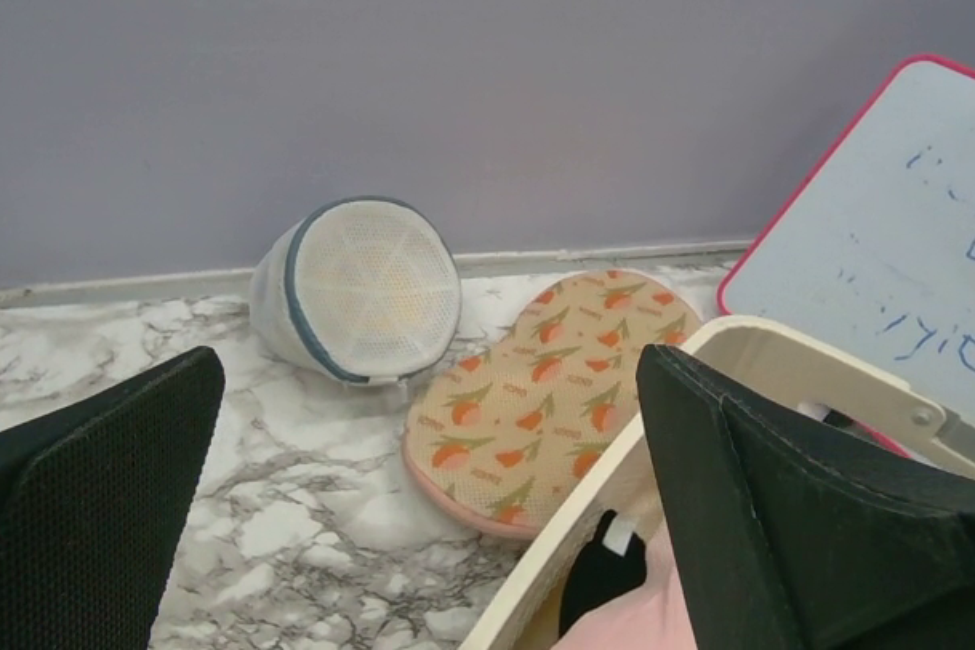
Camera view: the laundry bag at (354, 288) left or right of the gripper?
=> From what I can see, left.
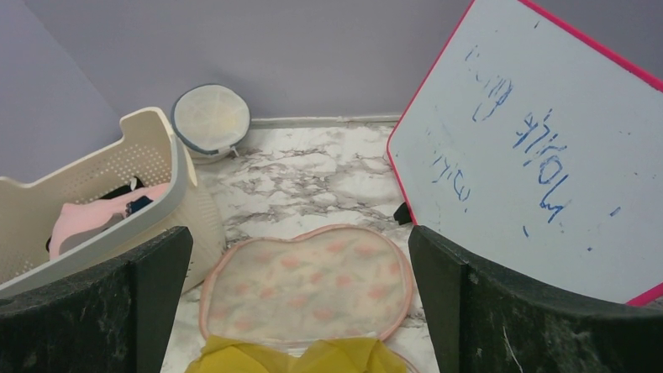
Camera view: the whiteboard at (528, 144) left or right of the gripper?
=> From what I can see, right.
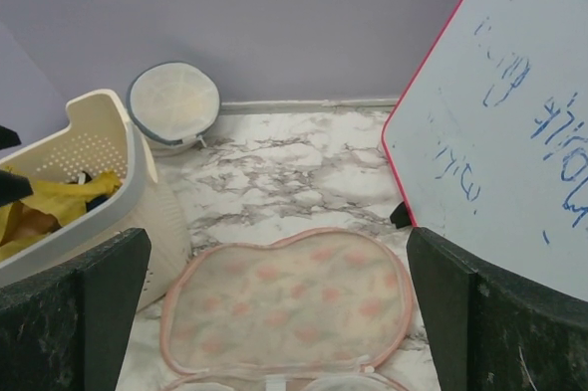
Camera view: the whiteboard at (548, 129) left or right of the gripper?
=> From what I can see, right.
